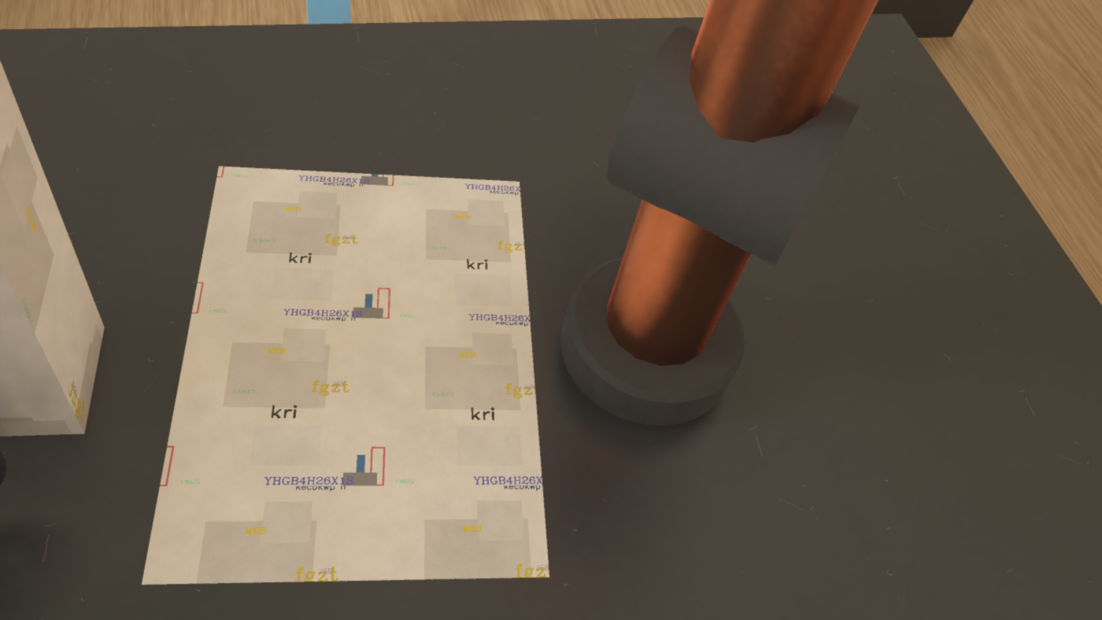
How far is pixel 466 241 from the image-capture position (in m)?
0.648

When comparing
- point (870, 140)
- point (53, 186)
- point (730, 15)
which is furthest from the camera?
point (870, 140)

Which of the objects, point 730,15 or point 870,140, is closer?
point 730,15

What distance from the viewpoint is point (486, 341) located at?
0.600 metres

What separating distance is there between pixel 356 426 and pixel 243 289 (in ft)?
0.404

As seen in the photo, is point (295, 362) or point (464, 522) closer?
point (464, 522)

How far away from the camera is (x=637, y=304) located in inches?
21.11

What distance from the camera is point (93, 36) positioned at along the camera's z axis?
0.713 meters

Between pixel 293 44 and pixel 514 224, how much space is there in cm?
24.3

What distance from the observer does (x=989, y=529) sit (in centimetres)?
57.4

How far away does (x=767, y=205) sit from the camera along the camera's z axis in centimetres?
43.0

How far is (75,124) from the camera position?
65.8cm

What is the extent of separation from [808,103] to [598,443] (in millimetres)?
246

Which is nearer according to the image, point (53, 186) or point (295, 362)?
point (295, 362)

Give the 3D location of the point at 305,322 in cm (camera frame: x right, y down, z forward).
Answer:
(-15.3, 0.8, 58.9)

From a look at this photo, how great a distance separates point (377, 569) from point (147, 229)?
27.8 cm

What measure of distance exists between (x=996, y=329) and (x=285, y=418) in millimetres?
490

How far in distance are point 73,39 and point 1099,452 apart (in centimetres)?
78.2

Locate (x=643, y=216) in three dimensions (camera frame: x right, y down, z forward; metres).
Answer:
(0.049, -0.050, 0.501)

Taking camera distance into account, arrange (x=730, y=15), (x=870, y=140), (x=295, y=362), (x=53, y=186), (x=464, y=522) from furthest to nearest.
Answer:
(x=870, y=140) > (x=53, y=186) > (x=295, y=362) > (x=464, y=522) > (x=730, y=15)

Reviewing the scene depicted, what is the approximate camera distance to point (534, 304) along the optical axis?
624 millimetres

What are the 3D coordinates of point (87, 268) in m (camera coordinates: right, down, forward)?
(-0.289, -0.026, 0.588)

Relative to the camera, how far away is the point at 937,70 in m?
0.851
